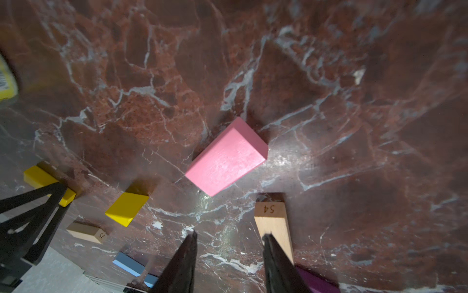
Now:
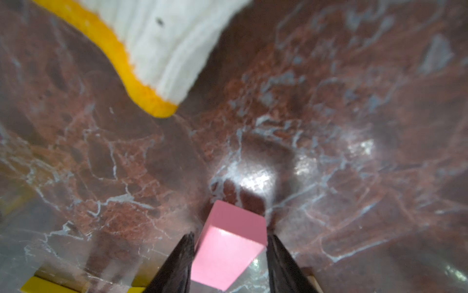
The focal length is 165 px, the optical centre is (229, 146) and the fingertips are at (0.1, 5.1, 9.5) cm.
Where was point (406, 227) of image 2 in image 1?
[367, 163]
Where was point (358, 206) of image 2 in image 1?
[337, 135]
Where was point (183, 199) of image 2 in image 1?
[198, 102]
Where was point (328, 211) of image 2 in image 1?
[313, 137]
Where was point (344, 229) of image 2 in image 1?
[320, 157]
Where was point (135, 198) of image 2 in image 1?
[156, 92]
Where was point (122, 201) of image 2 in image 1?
[144, 94]
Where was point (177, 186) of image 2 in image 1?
[196, 86]
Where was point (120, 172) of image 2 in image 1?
[151, 61]
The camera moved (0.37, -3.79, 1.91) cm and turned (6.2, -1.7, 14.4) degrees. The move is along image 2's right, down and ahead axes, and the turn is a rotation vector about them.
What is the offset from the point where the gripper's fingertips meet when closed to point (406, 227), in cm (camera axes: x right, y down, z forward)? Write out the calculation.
Match in image 1: (367, 163)
Lens distortion: small
Corrected for the turn = (367, 163) rotated by (-6.2, 1.7, -14.4) degrees = (378, 145)
Shift in y = 145 − 227 = -82 px
Pixels from centre = 145 − 146 = -1 px
Depth = (focal length × move down − pixels from centre × move ahead) ÷ shift = (165 × (-3.79) − (-1) × 1.91) ÷ (-82) = (-625.35 − (-1.91)) ÷ (-82) = -623.44 ÷ (-82) = 7.6 cm
Right of the camera ≈ 8.2 cm
Down from the camera ≈ 3.5 cm
From the fingertips = (right, down, depth) − fingertips = (8.2, 3.5, 7.6) − (0.1, 5.1, 9.5) = (8.1, -1.6, -1.9) cm
Between the fingers? no
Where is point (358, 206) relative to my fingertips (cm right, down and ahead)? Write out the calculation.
Match in image 1: (337, 135)
Lens distortion: small
Corrected for the turn = (337, 135) rotated by (-6.2, 1.7, -14.4) degrees = (339, 125)
Shift in y = 125 − 206 = -81 px
Pixels from centre = 125 − 146 = -21 px
Depth = (focal length × move down − pixels from centre × move ahead) ÷ shift = (165 × (-3.79) − (-21) × 1.91) ÷ (-81) = (-625.35 − (-40.11)) ÷ (-81) = -585.24 ÷ (-81) = 7.2 cm
Right of the camera = (x − centre x) × depth ÷ focal length = (358 − 229) × 7.2 ÷ 165 = 5.6 cm
Down from the camera = (y − centre y) × depth ÷ focal length = (206 − 146) × 7.2 ÷ 165 = 2.6 cm
From the fingertips = (right, down, depth) − fingertips = (5.6, 2.6, 7.2) − (0.1, 5.1, 9.5) = (5.5, -2.5, -2.3) cm
Between the fingers? no
